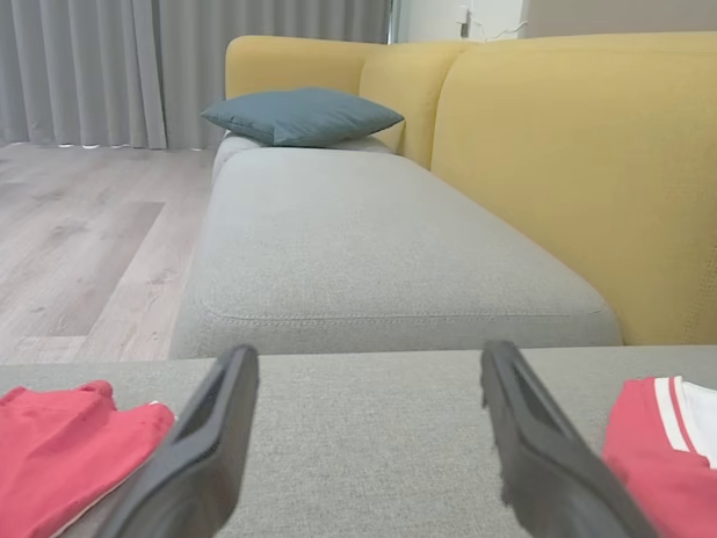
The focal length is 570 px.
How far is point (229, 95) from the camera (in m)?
2.746
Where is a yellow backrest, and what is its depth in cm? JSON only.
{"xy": [708, 162], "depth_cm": 64.5}
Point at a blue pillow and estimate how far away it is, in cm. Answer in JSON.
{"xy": [311, 116], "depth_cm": 167.8}
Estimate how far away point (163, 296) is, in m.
1.477
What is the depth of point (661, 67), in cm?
74.8
